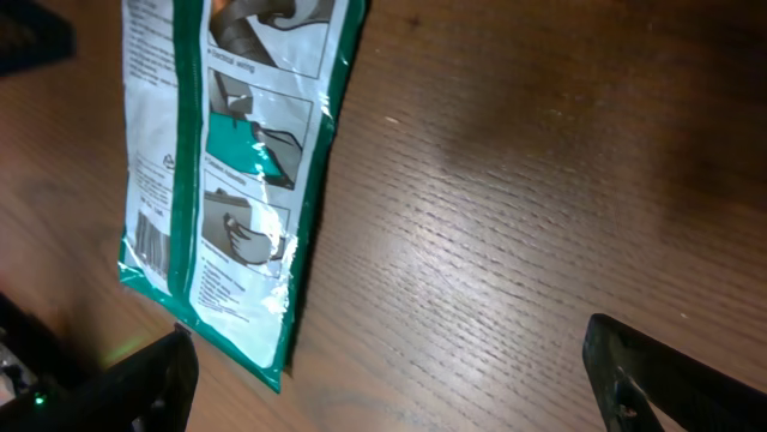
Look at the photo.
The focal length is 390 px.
Query: If this photo were rotated 90 degrees clockwise, would the packet at (228, 168) end up nearer the top or bottom?
A. bottom
B. top
Result: B
Query: Would you be wrong to say the barcode is in neither the centre nor the right of the picture?
A. yes
B. no
Result: B
Query: Viewed in portrait after an anticlockwise quarter-turn, does the barcode lie toward the top or bottom?
A. top
B. bottom
Result: B
